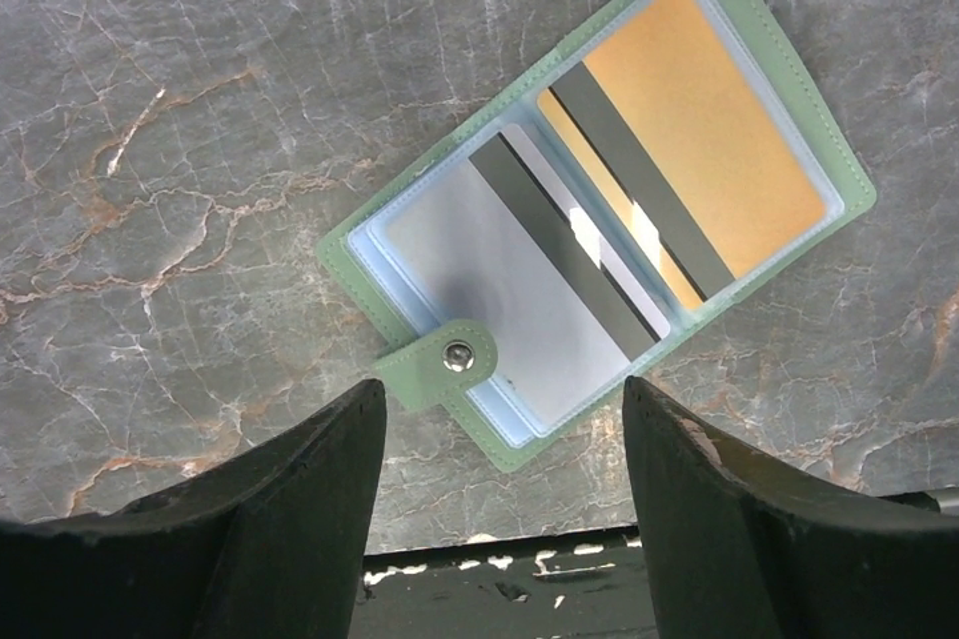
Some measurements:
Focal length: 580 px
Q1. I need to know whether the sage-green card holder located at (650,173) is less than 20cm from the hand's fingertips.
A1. yes

